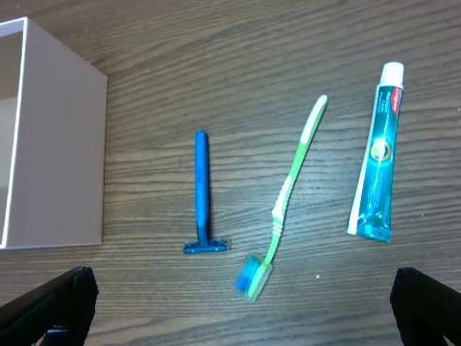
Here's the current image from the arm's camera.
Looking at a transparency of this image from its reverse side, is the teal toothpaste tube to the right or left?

left

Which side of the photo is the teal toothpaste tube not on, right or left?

left

